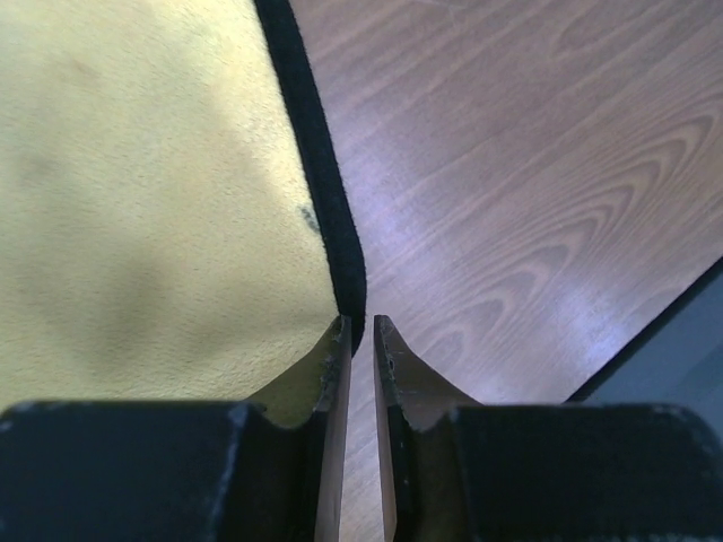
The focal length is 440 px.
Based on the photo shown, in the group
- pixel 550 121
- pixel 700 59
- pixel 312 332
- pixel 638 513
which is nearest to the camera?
pixel 638 513

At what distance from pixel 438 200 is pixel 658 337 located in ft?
0.500

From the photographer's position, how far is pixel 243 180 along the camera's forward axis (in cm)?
14.3

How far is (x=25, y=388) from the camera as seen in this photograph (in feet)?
0.435

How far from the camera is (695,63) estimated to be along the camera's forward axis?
212 millimetres

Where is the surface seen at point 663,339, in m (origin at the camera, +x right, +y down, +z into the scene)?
(0.159, 0.037, 0.232)

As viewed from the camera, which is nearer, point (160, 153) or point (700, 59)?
point (160, 153)

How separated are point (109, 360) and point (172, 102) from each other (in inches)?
3.30

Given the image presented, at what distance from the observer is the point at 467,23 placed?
0.166 meters

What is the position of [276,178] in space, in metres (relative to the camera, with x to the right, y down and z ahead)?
(-0.030, -0.030, 0.146)

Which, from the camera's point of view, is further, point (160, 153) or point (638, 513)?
point (160, 153)

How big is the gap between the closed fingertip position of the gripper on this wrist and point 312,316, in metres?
0.020

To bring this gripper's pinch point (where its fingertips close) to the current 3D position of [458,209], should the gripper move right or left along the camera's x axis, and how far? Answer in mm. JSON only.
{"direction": "right", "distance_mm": 39}

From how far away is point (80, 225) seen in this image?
0.131 meters

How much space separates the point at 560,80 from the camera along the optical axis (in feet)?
0.609

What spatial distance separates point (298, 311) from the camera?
157mm

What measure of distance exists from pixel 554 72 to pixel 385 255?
106 mm

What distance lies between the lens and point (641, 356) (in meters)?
0.227

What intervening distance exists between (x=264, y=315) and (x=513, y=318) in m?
0.110

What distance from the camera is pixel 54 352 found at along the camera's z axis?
13.4 centimetres

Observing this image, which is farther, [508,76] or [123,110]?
[508,76]

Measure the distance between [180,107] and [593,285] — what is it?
0.630ft

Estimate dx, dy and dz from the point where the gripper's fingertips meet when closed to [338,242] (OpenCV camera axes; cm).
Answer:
(-0.8, -2.7, 0.5)

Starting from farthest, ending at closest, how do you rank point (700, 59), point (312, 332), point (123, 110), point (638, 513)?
1. point (700, 59)
2. point (312, 332)
3. point (123, 110)
4. point (638, 513)

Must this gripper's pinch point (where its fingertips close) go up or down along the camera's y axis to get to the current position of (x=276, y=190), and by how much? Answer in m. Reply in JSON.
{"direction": "up", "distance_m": 0.044}

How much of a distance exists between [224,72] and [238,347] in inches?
3.52

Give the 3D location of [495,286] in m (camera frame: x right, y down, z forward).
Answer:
(0.056, 0.007, 0.190)
